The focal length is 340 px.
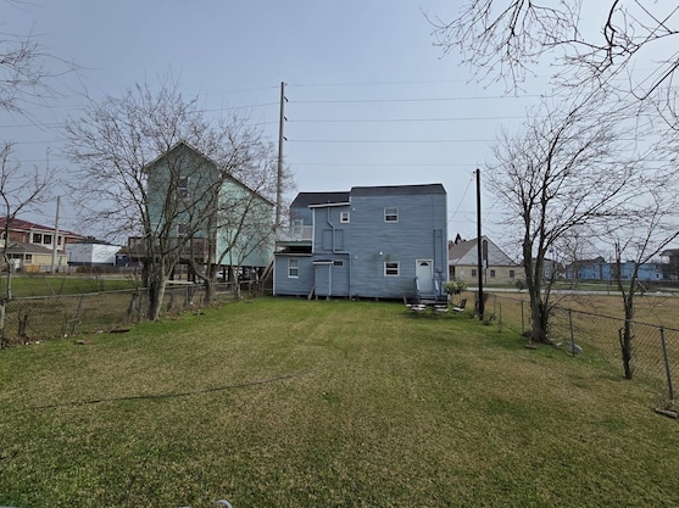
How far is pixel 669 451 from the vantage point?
3.57 m

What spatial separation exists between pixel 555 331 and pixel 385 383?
800 centimetres

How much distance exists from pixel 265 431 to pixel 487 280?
143 feet

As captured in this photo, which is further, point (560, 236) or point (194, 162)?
point (194, 162)

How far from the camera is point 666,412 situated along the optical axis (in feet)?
14.8

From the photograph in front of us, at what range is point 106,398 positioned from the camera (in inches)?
174

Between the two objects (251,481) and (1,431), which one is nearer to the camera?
(251,481)

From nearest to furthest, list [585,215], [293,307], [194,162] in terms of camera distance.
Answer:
[585,215], [194,162], [293,307]

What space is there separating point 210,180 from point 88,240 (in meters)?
4.96

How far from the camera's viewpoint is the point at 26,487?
2.60 m

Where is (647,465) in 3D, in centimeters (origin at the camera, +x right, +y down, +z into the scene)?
(286, 198, 327)

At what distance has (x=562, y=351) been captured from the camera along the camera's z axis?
8.09 m

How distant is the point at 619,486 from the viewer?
2935mm

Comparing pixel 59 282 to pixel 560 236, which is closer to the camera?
pixel 560 236

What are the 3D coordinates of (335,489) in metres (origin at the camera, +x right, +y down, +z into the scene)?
(-0.04, 1.92, 2.76)

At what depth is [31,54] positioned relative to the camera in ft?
8.14

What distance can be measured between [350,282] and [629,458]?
54.5ft

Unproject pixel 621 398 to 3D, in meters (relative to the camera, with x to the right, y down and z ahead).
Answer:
(4.04, 2.09, 5.03)

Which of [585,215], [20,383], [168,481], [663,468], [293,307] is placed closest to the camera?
[168,481]

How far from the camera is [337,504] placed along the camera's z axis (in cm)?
257

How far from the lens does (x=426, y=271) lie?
19.2 meters

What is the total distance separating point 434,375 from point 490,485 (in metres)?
2.96

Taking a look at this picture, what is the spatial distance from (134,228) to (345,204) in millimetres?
11709
